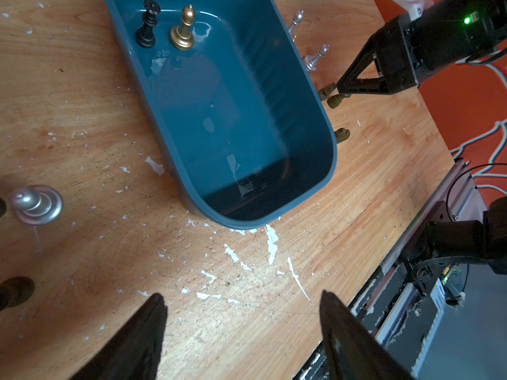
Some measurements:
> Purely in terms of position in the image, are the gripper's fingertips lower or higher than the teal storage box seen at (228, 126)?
The gripper's fingertips are lower in the image.
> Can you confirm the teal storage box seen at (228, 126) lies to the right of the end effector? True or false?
false
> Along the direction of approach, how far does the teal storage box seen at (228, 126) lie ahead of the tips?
The teal storage box seen at (228, 126) is 7.0 in ahead.
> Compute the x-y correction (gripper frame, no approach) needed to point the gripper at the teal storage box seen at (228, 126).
In the gripper frame, pointing the fingers straight at the teal storage box seen at (228, 126) calls for a shift of 0.5 in to the left and 1.1 in up.
